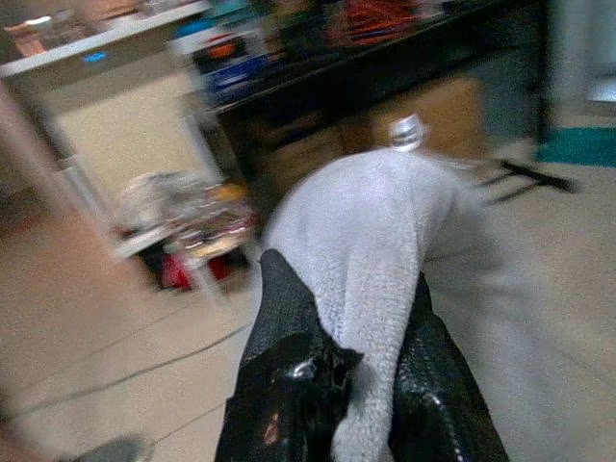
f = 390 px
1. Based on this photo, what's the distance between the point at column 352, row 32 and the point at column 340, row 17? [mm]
Between the point at column 352, row 32 and the point at column 340, row 17, the distance is 54 mm.
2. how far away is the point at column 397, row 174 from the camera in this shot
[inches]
Relative to the camera, the point at column 397, row 174 sits at a depth of 3.3 in.
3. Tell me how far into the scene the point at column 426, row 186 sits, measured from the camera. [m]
From the lens, the point at column 426, row 186 is about 0.080 m away.
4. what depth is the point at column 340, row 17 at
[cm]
The point at column 340, row 17 has a depth from the camera of 107.5 cm.
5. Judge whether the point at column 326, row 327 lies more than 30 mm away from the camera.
yes
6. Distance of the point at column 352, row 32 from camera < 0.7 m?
no
